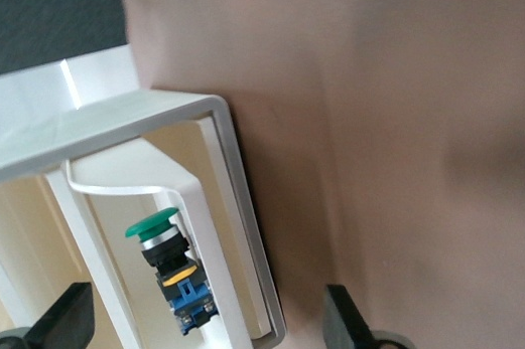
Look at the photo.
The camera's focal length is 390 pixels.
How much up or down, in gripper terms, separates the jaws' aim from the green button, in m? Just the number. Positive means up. 0.006
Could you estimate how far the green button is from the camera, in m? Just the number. 0.269
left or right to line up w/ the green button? left
